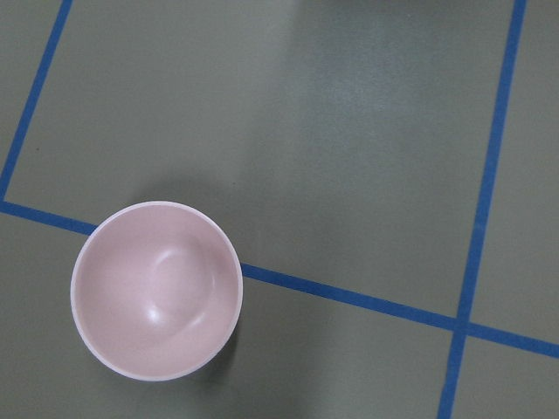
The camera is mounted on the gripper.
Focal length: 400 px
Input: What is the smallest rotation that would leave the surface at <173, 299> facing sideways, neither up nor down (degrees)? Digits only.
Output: 84
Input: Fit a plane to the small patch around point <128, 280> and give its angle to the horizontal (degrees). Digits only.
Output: 51
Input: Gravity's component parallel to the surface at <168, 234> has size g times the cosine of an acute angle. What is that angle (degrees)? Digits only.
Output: 28
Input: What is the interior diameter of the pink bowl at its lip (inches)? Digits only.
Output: 4.5
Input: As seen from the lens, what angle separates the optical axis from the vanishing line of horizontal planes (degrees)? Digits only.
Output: 81
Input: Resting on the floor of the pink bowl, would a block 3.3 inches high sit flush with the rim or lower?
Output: no
